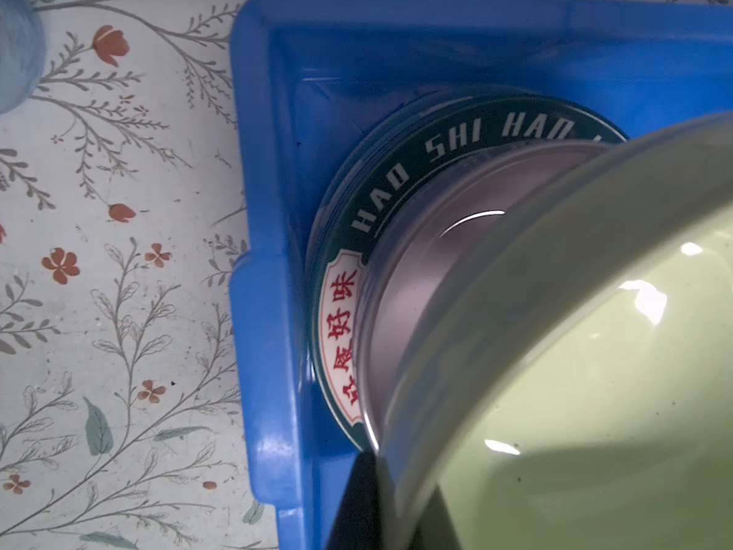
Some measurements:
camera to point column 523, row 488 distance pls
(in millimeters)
136 mm
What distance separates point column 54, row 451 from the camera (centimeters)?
25.2 cm
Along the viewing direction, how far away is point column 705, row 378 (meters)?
0.128 m
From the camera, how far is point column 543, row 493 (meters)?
0.138 m
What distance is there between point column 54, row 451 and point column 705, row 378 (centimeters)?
31.4 cm
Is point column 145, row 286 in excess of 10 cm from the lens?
Yes
